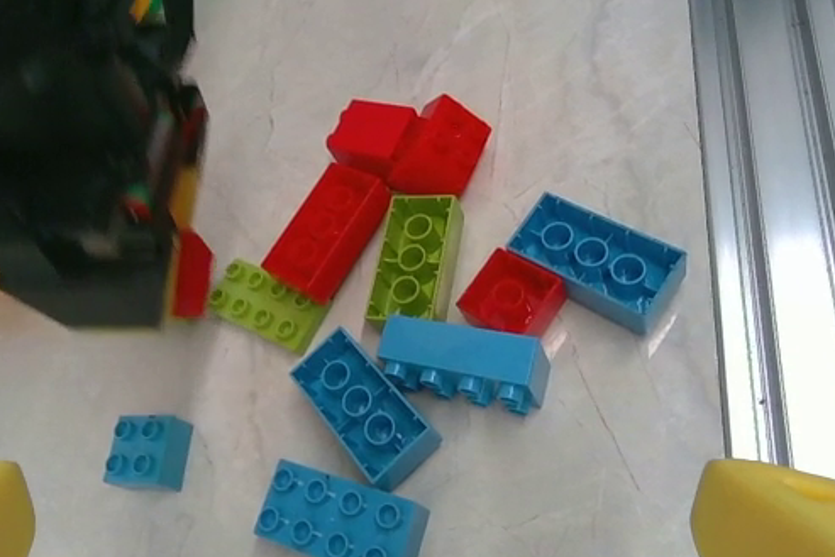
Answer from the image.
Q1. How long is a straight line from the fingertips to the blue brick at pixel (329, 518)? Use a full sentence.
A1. Measured from the fingertips, the blue brick at pixel (329, 518) is 0.182 meters away.

